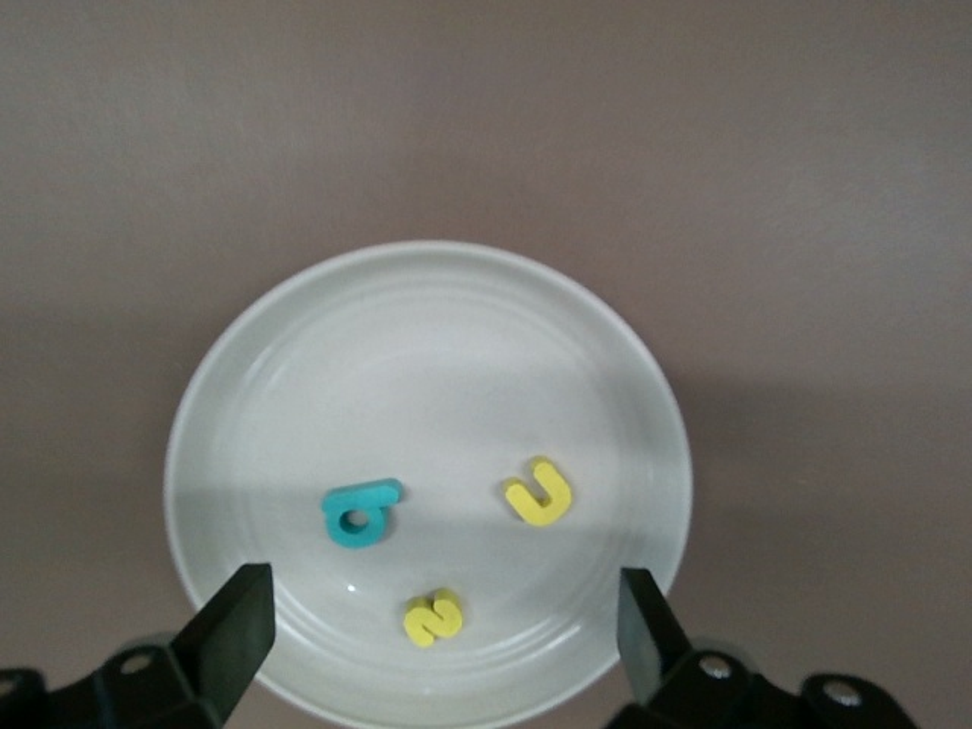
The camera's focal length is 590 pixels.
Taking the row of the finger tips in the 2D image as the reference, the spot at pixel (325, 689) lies below it.
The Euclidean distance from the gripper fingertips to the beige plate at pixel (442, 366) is 9 cm.
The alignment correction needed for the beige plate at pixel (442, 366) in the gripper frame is 1 cm left and 5 cm up.
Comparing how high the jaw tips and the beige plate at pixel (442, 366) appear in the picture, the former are lower.
